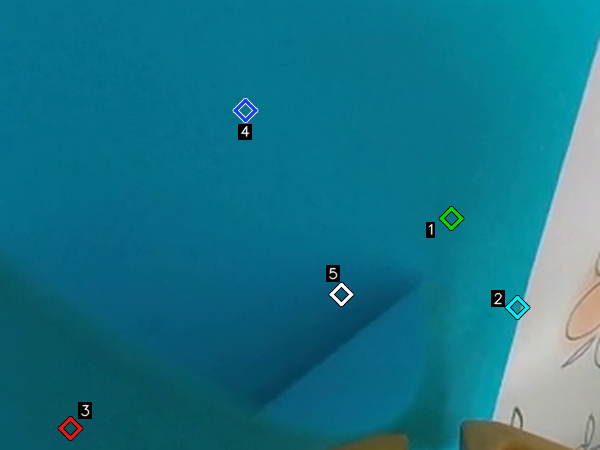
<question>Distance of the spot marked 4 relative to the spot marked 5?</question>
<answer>25 millimeters</answer>
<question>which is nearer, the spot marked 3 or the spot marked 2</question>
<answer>The spot marked 3</answer>
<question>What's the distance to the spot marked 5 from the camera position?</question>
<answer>77 millimeters</answer>
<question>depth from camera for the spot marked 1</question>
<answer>80 millimeters</answer>
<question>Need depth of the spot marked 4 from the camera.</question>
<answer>61 millimeters</answer>
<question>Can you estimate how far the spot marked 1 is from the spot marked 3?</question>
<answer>42 millimeters</answer>
